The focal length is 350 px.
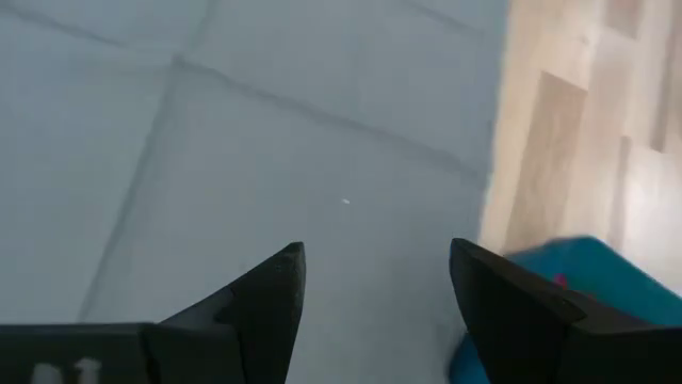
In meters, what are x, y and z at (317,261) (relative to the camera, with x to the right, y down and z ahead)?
(-0.018, 0.043, 0.227)

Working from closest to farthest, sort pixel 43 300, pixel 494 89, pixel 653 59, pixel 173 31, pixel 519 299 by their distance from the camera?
pixel 519 299, pixel 43 300, pixel 173 31, pixel 494 89, pixel 653 59

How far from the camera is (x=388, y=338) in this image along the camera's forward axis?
0.23 metres

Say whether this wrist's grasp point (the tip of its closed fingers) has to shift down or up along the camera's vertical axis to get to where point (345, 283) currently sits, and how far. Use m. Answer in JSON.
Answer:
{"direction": "down", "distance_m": 0.039}

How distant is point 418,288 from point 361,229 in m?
0.06

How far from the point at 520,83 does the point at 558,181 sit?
3.45 inches

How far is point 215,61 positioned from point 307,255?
0.14 meters

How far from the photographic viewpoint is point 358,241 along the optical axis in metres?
0.23

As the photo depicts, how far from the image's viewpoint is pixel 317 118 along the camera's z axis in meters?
0.24

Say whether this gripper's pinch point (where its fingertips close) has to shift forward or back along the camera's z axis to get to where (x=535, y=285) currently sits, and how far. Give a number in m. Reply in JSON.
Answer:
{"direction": "back", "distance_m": 0.037}

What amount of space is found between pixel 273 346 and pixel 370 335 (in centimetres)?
16.6

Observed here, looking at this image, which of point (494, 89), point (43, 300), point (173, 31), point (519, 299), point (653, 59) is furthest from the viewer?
point (653, 59)

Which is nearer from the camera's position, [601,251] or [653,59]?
[601,251]

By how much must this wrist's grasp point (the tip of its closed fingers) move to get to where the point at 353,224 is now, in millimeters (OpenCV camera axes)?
(-4, 1, 127)

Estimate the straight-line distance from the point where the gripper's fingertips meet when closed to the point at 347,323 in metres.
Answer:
0.13

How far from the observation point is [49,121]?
206 mm

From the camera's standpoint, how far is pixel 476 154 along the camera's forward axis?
0.877 feet

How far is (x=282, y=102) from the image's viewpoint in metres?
0.24

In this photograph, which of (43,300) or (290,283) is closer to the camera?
(290,283)

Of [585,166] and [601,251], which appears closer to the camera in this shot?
[601,251]

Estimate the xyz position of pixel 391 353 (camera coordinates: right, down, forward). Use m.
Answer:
(0.031, 0.104, 0.228)

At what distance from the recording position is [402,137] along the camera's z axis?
0.26 metres

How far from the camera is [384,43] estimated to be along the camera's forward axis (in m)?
0.27

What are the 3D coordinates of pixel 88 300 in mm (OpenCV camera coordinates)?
(-146, 60, 195)

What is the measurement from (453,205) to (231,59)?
18.9 centimetres

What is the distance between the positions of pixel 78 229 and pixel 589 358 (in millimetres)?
243

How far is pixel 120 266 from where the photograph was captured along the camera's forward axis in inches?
7.93
